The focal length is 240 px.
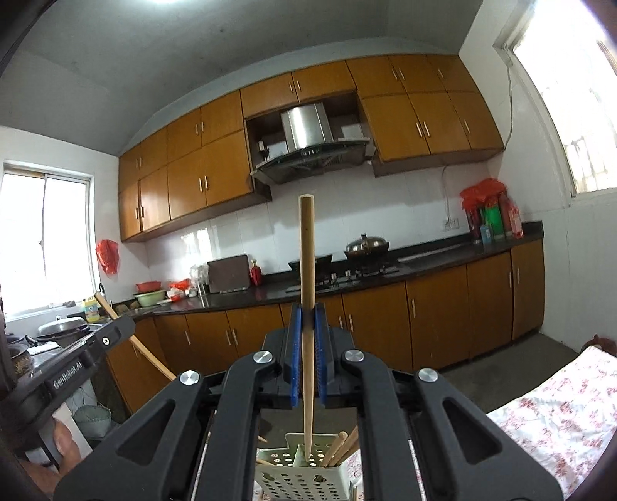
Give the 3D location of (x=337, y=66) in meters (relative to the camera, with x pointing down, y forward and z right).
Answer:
(-1.464, 1.470, 0.235)

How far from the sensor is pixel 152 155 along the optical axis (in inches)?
70.22

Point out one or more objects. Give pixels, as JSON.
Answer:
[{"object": "red floral cloth", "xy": [555, 416]}]

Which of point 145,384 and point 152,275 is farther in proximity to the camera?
point 152,275

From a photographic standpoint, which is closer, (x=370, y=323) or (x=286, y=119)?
(x=370, y=323)

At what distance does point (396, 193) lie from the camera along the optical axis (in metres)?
1.798

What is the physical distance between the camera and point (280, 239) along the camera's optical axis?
1.975m

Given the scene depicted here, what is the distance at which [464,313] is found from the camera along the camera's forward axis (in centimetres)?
120.1

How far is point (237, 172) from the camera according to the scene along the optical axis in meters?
1.627

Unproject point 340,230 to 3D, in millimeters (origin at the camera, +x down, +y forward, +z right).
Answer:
(-160, 1885, 259)

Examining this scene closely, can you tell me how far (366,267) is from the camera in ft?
5.066

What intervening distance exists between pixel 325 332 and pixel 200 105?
2317 millimetres

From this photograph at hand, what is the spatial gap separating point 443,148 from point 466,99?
59.5 centimetres

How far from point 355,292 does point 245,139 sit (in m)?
1.334

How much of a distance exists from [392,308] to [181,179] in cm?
184.8

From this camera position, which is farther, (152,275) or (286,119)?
(152,275)

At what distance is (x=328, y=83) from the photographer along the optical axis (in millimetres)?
1492

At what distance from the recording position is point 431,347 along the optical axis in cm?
124.5
